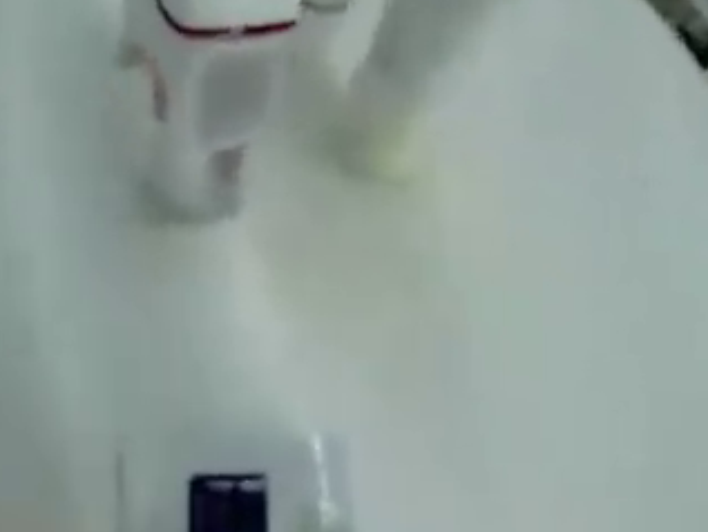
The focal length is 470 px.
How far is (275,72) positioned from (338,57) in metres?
0.144

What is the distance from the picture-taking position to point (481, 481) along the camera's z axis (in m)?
0.168

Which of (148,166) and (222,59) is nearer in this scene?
(222,59)

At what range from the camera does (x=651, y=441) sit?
0.711 feet

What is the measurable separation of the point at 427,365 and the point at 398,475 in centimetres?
4.3

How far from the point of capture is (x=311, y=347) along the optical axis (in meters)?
0.164

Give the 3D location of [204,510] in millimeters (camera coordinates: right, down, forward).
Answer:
(-45, 76, 127)

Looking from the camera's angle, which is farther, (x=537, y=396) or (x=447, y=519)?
(x=537, y=396)

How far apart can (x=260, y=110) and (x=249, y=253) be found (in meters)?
0.065

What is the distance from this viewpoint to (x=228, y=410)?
0.145 m

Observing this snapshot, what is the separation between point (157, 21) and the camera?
91 millimetres

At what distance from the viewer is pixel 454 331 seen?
189 millimetres

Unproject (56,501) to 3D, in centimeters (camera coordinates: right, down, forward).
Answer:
(-9.0, 7.1, 11.1)

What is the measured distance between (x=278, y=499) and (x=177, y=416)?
0.043m

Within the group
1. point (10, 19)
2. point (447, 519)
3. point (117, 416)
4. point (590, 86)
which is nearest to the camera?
point (117, 416)

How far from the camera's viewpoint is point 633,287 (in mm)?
256

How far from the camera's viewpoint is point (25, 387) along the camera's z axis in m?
0.122

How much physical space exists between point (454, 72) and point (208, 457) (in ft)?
0.472

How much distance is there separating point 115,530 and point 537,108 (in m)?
0.323

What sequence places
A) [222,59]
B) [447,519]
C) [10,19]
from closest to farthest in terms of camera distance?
[222,59] < [447,519] < [10,19]

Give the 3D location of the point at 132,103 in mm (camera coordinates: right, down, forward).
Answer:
(-90, -74, 182)

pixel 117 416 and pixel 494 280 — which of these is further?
pixel 494 280

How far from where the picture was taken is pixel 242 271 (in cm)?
16.7
